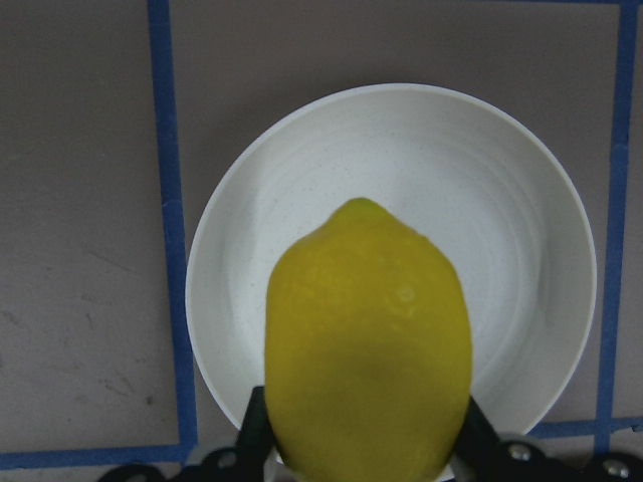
- What distance separates the lemon at column 369, row 346 from point column 206, row 374? Use metres. Number only.
= 0.129
- What distance separates the plate at column 502, row 192 from point column 369, row 184? Use metres. Number only.
= 0.069
- What distance separates point column 297, row 230 from point column 67, row 378? Use metres. Number only.
= 0.143
- What distance separates point column 240, row 278 from point column 334, row 243? Use metres. Number only.
= 0.121
